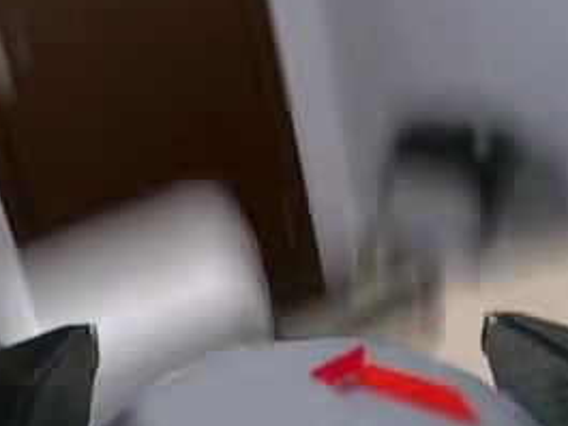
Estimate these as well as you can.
### Range to the surface at (266, 354)? Round it.
3 inches

### What distance separates the surface at (350, 405) from the camera? Round it.
3 inches

### For this image, determine the depth of the surface at (333, 382). Round it.
3 inches

### Is the gap between the camera and the surface at (378, 364) smaller than 5.5 inches?
Yes

### What's the distance from my viewpoint to the surface at (451, 422)? Round it.
3 inches

